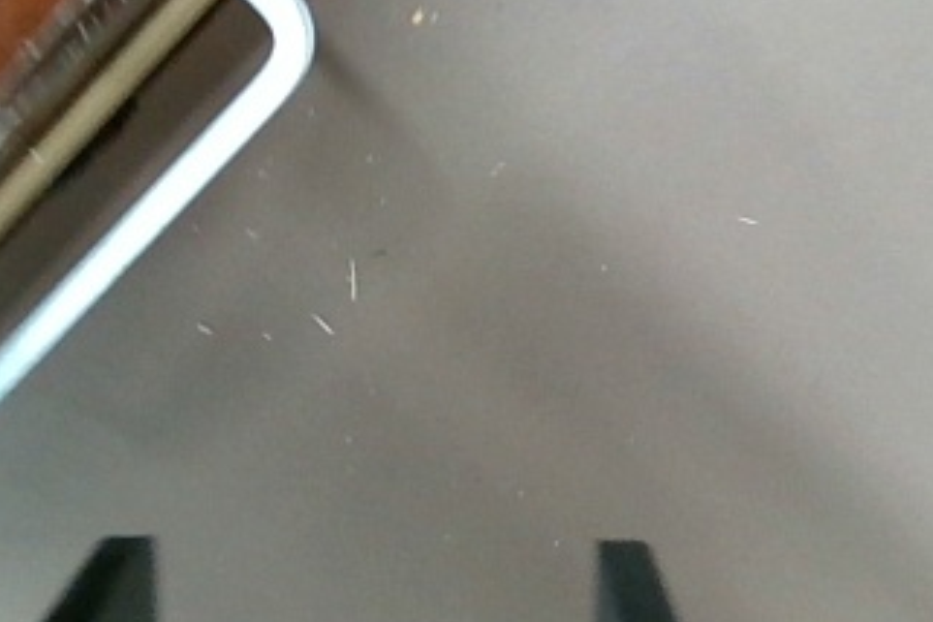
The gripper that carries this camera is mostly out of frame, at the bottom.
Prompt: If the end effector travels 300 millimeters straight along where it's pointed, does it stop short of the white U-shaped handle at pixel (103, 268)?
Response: No.

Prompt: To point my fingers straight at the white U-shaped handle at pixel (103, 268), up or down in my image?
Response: Up.

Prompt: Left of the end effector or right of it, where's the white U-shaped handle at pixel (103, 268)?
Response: Left.

